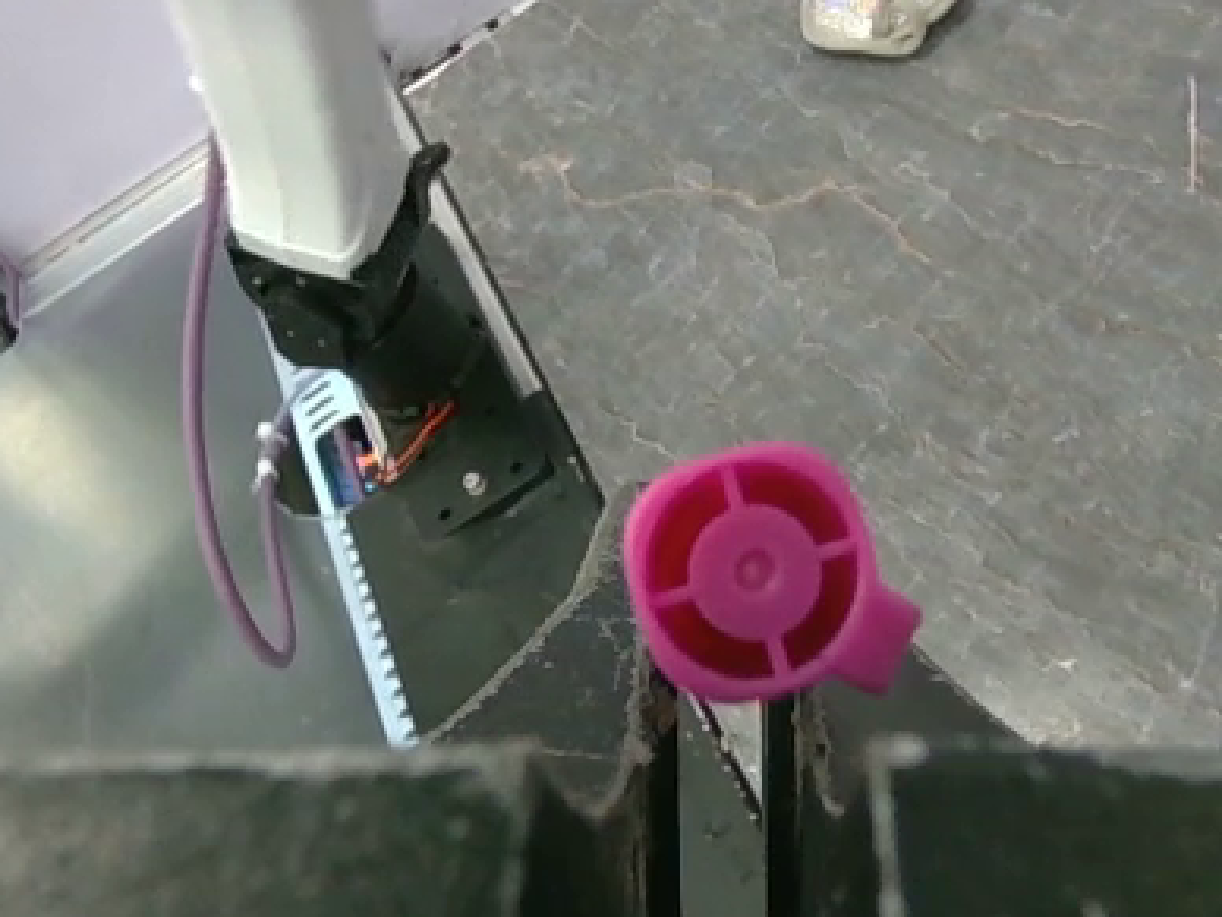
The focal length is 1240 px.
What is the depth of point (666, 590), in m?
0.089
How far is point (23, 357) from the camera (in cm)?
77.3
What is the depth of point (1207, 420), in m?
0.476
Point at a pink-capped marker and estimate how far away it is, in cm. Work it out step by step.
Pixel: (760, 600)
Edge pixels: (760, 445), (780, 696)
Size in pixels = √((780 - 760)² + (696 - 445)²) = 252 px
Actual size ≈ 1.8 cm
Distance = focal length · actual size / size in pixels = 1240 · 1.8 / 252 = 8.9 cm
